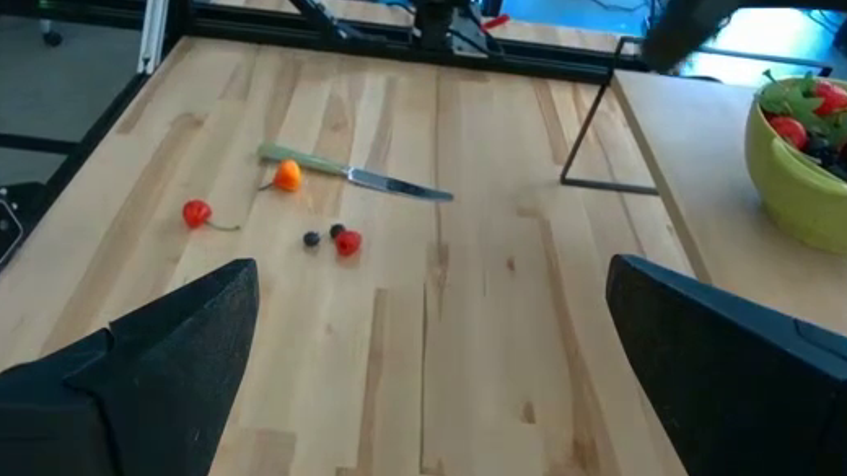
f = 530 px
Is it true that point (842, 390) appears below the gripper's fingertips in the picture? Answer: Yes.
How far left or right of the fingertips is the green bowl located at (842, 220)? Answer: 24.5 cm right.
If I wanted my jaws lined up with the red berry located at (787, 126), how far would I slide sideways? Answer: 23.8 cm right.
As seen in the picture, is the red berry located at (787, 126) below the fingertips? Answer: No.
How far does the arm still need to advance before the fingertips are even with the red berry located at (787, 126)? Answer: Approximately 23.3 cm.
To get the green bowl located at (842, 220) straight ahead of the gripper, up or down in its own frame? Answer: Down.
